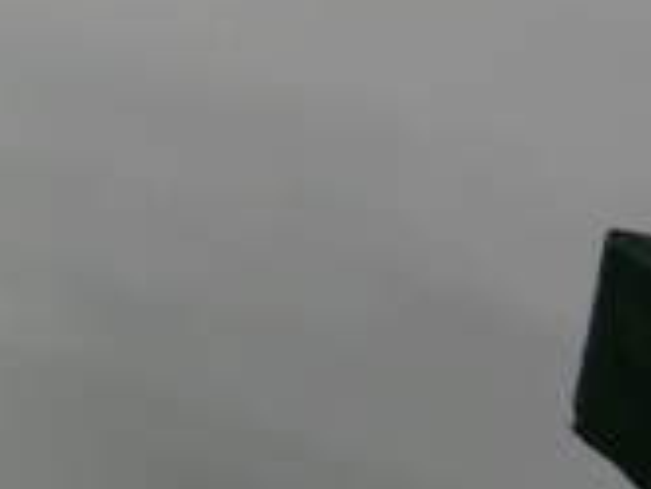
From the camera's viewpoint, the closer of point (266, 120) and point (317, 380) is point (317, 380).
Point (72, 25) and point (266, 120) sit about 0.046 m from each other.
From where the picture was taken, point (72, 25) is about 0.176 m away.
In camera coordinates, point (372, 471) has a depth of 0.149 m.
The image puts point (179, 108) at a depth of 0.174 m.
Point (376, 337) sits 0.162 m from the camera.
